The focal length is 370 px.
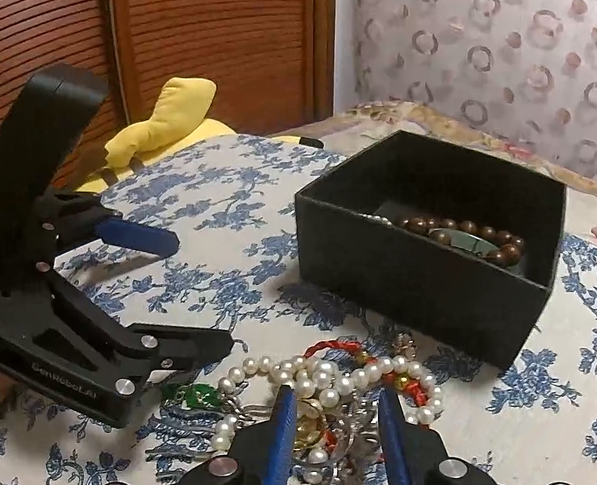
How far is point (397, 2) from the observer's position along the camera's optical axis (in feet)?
5.66

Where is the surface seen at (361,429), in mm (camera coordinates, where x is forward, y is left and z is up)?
(128, -24, -72)

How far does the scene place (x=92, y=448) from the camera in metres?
0.13

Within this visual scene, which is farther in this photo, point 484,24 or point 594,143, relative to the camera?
point 484,24

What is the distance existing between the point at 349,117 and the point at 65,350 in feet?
4.23

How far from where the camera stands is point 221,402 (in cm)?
14.9

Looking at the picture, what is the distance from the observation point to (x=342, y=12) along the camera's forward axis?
1917 millimetres

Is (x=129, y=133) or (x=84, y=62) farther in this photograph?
(x=84, y=62)

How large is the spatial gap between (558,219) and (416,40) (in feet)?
6.69

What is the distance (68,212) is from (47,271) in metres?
0.07

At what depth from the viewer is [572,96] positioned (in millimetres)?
1372

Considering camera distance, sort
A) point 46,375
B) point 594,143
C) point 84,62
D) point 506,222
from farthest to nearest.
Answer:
point 594,143 > point 84,62 > point 506,222 > point 46,375

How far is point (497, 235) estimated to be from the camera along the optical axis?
217 millimetres

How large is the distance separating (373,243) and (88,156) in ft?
1.83

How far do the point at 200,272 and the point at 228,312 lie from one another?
0.04 m

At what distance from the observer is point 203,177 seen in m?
0.35

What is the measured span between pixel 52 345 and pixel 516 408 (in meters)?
0.20

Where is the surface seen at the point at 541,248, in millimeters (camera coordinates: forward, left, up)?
(214, -166, 2)

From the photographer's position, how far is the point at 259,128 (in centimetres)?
118.2

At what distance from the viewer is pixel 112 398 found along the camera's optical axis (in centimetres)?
10.3

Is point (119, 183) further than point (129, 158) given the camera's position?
No

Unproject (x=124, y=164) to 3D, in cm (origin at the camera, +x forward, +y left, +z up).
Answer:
(58.6, 30.6, 14.7)

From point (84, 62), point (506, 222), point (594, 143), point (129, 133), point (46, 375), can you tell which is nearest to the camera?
point (46, 375)
